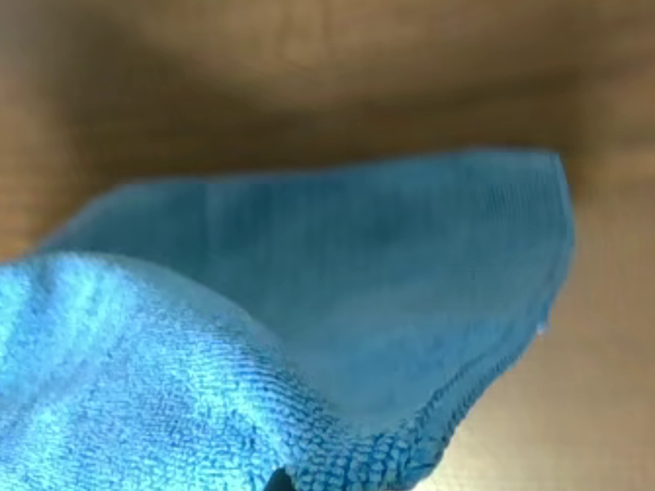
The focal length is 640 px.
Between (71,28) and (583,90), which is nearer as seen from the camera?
(583,90)

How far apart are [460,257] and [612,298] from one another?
0.064 m

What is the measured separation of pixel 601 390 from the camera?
26.5 centimetres

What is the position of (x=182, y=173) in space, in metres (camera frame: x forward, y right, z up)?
(0.334, -0.076, 0.038)

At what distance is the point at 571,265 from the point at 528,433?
0.075 meters

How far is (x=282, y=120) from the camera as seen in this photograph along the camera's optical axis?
316 mm

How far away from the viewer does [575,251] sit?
27.0 cm

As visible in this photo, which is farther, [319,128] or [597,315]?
[319,128]

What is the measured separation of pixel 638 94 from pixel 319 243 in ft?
0.485

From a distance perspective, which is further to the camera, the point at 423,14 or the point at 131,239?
the point at 131,239

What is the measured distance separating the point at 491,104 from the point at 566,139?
0.035 meters

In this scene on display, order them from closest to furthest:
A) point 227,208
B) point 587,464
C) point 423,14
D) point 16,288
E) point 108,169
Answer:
point 16,288
point 587,464
point 423,14
point 227,208
point 108,169

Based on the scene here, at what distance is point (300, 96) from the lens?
31.3 cm

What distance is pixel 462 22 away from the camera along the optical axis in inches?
11.32

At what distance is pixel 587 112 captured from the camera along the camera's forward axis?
26.9cm

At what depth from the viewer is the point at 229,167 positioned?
0.325m

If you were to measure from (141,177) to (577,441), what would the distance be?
9.87 inches

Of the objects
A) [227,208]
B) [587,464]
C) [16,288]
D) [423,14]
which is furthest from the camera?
[227,208]

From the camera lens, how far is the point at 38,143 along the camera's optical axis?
0.367 m

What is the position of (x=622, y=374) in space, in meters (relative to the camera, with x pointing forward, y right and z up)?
(0.262, 0.122, -0.054)

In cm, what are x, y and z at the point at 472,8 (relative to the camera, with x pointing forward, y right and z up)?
(28.6, 6.3, 10.4)

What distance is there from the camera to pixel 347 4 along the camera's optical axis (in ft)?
1.003

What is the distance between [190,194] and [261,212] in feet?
0.138
